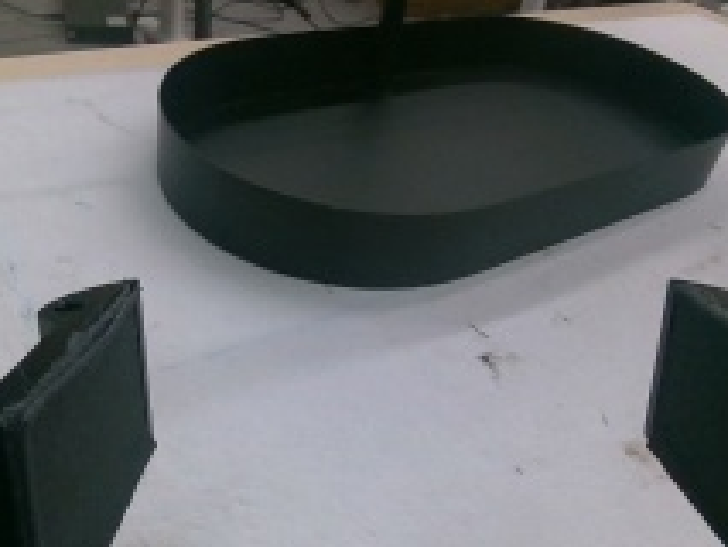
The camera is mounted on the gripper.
Q: How far does the spot at (343, 442) lie from the point of view of this shot? Round it.
A: approx. 0.20 m
Q: How far does the spot at (432, 418) lie from the point of view of this shot? Round it.
A: approx. 0.21 m
Q: How far does the spot at (268, 316) lie from the point of view of this shot? Round it.
A: approx. 0.24 m
